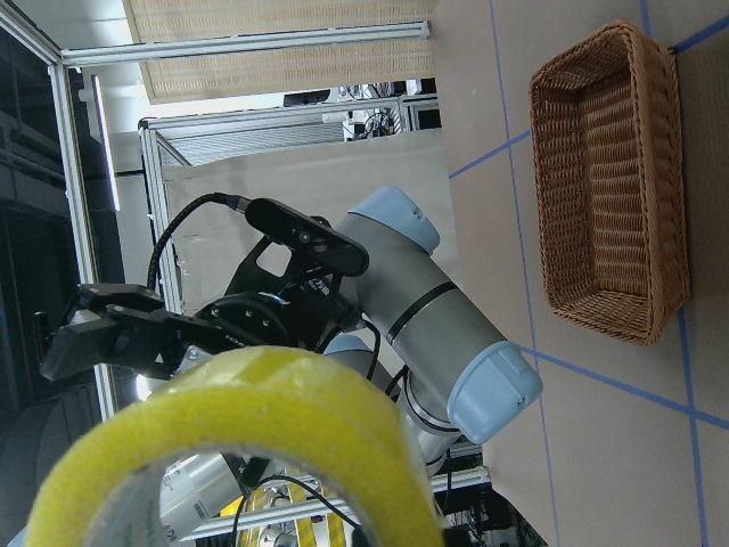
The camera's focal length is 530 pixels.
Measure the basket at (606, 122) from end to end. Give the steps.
Real size ≈ 34.6 cm
Endpoints: (599, 30), (620, 339)
Size in pixels = √((620 - 599)² + (339 - 30)²) = 310 px
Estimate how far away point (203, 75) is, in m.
1.83
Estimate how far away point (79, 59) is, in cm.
128.6
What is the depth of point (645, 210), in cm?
54.4
